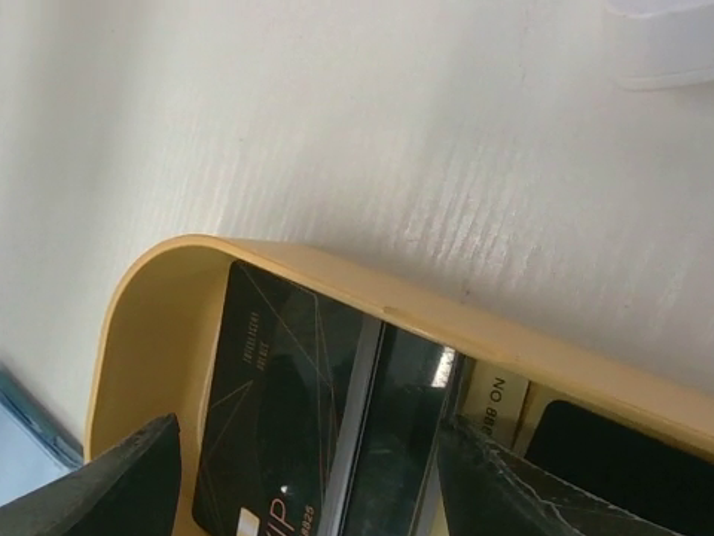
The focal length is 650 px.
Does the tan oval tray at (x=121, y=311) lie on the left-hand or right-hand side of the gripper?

Left.

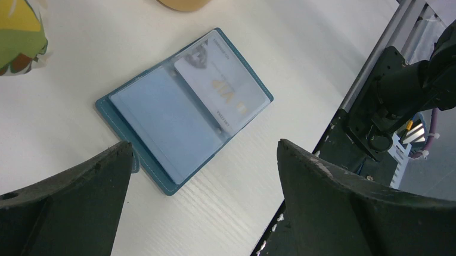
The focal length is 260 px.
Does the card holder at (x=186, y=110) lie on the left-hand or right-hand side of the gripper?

Left.

